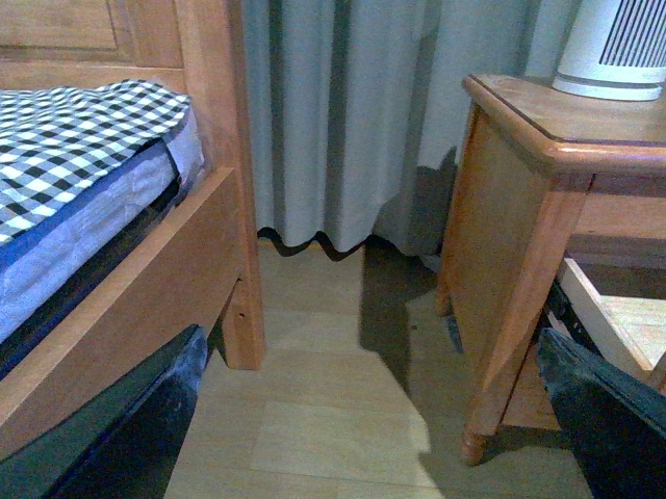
the nightstand near (x=510, y=208) depth estimate:
469 mm
real distance the checked mattress near (x=73, y=136) to the nightstand near (x=510, y=208):
435 mm
pixel (x=490, y=378) to pixel (x=500, y=454) straight line:
193 mm
extra depth of pixel (x=288, y=130) over pixel (x=500, y=454):
268 mm
the checked mattress near (x=73, y=136) depth from viewpoint:
332 mm
camera depth of pixel (x=41, y=78):
498 mm
camera proximity pixel (x=177, y=243) vs pixel (x=555, y=99):
pixel (x=177, y=243)
pixel (x=132, y=291)–pixel (x=288, y=130) distance:
645 mm
